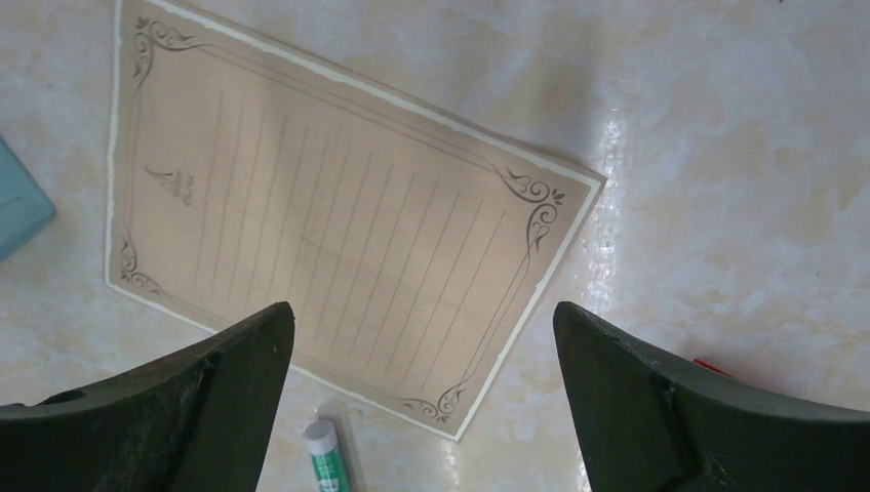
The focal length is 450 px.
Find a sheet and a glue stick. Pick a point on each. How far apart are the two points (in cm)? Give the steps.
Sheet: pixel (309, 194), depth ≈ 23.9 cm
Glue stick: pixel (321, 440), depth ≈ 28.4 cm
Offset across the image ≈ 15.3 cm
Depth offset = 28.4 − 23.9 = 4.5 cm
Distance = √(offset across the image² + depth offset²) = √(15.3² + 4.5²) = 15.9 cm
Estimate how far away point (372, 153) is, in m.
0.22
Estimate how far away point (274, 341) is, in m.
0.13
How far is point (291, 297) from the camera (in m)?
0.27
